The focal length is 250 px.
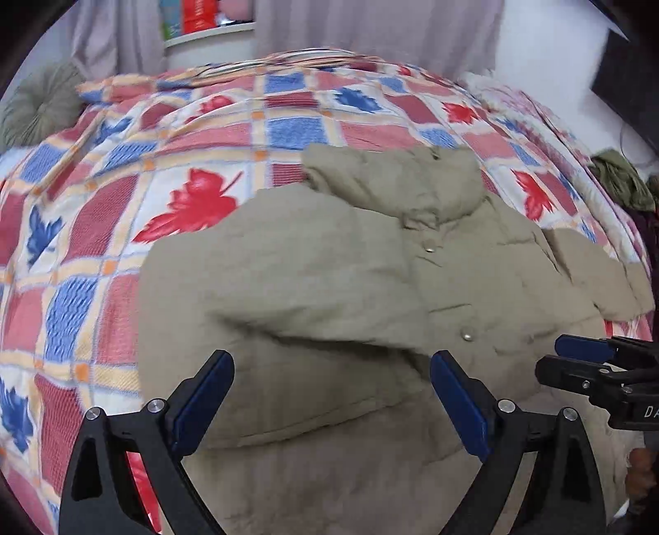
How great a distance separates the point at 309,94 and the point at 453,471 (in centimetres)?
56.3

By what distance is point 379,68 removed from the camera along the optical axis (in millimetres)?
587

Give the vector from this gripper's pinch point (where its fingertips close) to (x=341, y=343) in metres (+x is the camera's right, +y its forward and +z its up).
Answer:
(0.007, 0.034, -0.006)

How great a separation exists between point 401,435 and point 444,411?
38mm

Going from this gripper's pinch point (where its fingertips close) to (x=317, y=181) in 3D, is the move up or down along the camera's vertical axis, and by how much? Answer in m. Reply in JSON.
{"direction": "up", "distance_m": 0.144}

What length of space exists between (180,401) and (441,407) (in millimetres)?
167

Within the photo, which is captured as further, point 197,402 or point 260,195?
point 260,195

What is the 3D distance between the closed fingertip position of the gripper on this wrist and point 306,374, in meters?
0.035

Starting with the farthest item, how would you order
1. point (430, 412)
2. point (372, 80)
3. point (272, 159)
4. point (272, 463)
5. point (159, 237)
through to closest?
point (372, 80) > point (272, 159) > point (159, 237) > point (430, 412) > point (272, 463)

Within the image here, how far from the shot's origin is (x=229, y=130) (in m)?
0.337

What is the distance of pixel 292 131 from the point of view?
1.190 ft

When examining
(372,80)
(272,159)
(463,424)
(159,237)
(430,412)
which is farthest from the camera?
(372,80)

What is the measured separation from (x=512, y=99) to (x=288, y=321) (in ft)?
3.754

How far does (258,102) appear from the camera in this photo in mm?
355

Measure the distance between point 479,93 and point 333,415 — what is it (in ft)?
3.763

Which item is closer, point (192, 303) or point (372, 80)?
point (192, 303)

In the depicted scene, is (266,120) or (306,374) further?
(266,120)

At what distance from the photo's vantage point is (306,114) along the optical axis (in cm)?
38.2

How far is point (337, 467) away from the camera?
5.01 inches

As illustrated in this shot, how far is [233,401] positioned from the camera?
0.134m

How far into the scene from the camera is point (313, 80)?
0.474 meters

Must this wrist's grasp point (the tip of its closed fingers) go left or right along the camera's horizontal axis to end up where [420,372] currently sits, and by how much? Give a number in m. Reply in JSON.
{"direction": "right", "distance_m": 0.065}

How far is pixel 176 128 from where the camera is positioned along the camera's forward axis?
1.043 ft

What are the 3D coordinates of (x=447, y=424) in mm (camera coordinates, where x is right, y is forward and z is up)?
(84, 149, -103)

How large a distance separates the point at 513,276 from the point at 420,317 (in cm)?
17.3

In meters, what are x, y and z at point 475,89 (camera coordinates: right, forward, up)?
(0.581, 0.685, 0.782)

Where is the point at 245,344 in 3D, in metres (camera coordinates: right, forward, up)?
(-0.055, 0.152, -0.040)
